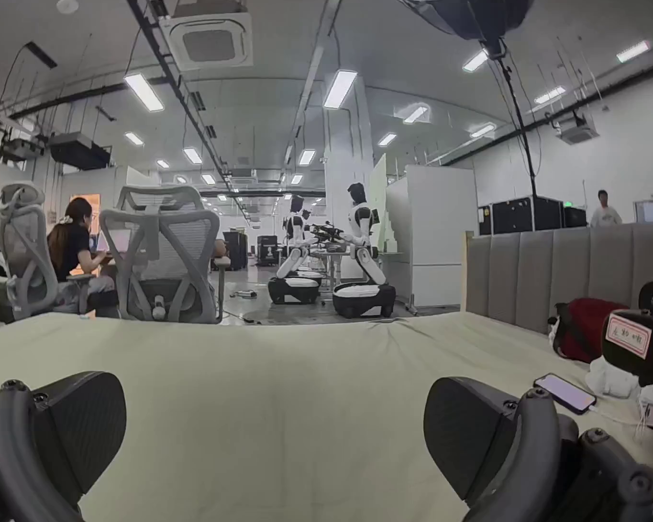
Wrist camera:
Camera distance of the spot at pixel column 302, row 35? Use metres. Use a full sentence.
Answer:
Along the camera's viewing axis, the spot at pixel column 302, row 35 is 3.853 m out.
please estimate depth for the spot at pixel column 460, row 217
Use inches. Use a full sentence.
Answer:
Seen from the camera, the spot at pixel column 460, row 217 lies at a depth of 122.8 in.
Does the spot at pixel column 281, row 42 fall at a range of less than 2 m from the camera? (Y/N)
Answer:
N
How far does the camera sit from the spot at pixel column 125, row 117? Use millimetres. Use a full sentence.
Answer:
From where the picture was taken, the spot at pixel column 125, row 117 is about 5128 mm away.
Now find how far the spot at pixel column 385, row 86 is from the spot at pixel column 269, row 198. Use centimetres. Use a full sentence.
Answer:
The distance separating the spot at pixel column 269, row 198 and the spot at pixel column 385, row 86 is roughly 450.1 cm.
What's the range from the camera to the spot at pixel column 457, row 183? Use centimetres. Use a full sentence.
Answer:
The estimated depth of the spot at pixel column 457, row 183 from the camera is 308.8 cm.
